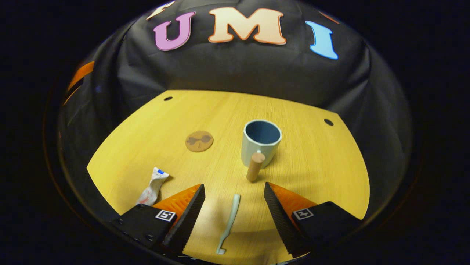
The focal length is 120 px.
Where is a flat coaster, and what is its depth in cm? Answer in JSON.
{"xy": [199, 141], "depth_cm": 35.8}
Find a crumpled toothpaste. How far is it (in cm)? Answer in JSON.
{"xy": [152, 186], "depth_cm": 20.6}
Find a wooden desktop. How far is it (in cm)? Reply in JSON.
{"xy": [227, 110], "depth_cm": 49.8}
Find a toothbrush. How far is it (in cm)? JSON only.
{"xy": [229, 224], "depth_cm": 17.8}
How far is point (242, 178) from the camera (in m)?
0.274
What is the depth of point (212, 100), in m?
0.568
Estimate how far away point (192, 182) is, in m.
0.260
